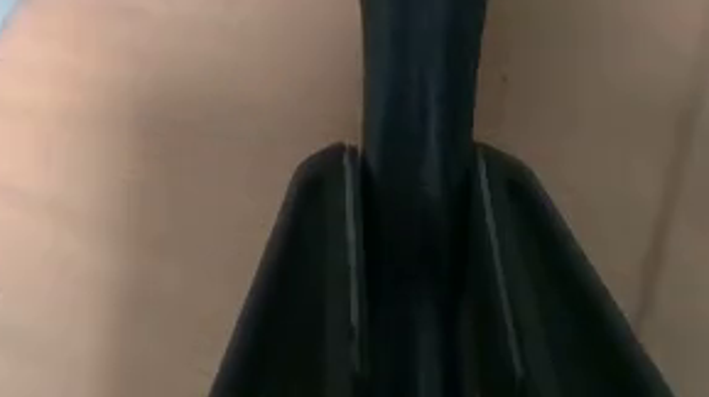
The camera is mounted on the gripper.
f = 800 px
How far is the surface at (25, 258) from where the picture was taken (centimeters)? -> About 13cm.
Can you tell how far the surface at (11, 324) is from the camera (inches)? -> About 5in.
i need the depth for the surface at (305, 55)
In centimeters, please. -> About 13cm.
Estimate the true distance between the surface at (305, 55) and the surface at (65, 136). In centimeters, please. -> About 4cm.
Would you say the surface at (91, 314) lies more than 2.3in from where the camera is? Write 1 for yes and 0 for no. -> 1
